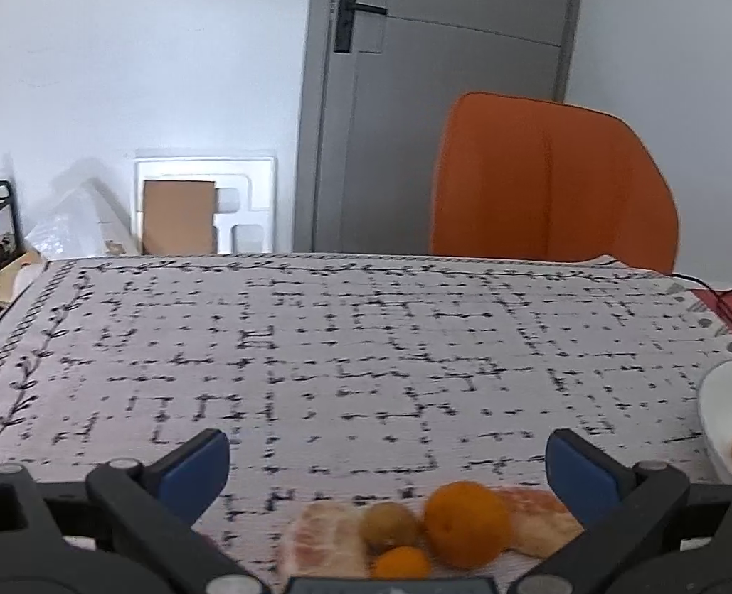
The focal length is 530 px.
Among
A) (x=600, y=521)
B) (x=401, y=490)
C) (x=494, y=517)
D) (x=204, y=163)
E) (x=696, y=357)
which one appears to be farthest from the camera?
(x=204, y=163)

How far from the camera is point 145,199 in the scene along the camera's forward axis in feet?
5.17

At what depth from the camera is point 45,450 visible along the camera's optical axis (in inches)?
9.98

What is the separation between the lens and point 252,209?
5.502 feet

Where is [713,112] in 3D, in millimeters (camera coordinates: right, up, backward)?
(803, 439, -988)

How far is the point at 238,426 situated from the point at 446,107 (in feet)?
5.07

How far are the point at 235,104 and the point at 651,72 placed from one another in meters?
1.23

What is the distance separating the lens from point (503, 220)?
0.76m

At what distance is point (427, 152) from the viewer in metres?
1.69

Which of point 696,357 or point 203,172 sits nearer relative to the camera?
point 696,357

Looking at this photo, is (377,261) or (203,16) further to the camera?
(203,16)

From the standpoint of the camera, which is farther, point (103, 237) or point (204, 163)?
point (204, 163)

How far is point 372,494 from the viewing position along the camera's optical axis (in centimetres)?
26.3

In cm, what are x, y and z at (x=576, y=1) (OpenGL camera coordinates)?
(69.8, 101.0, -148.9)

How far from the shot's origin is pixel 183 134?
5.101 ft

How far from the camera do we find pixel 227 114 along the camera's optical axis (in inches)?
60.99

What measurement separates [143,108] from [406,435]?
155.1 cm

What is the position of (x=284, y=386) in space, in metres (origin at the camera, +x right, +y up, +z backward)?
(-0.052, -0.057, -0.332)

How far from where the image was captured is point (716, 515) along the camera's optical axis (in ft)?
0.25

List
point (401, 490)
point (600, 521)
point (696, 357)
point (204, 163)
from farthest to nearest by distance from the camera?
point (204, 163), point (696, 357), point (401, 490), point (600, 521)

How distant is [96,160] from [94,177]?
0.06 metres

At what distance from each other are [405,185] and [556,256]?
3.159 feet

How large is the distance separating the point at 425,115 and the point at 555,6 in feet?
1.99
